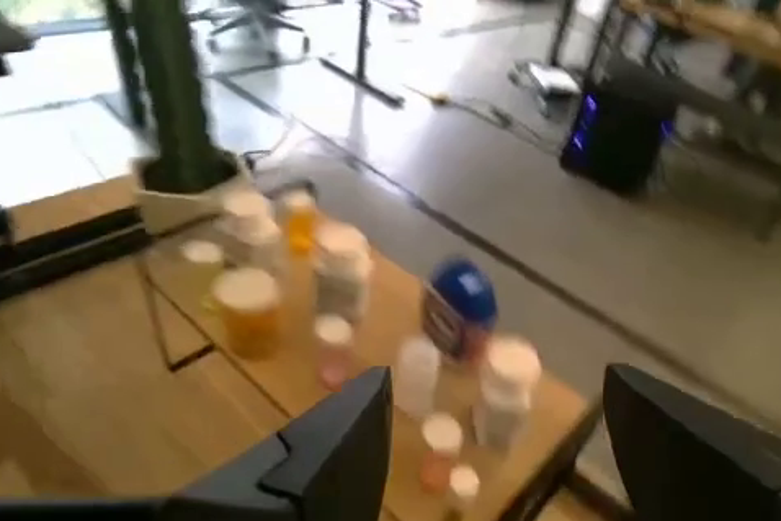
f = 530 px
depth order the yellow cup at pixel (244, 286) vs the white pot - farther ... the white pot
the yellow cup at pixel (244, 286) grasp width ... 4.6 cm
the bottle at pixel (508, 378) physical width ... 3.9 cm
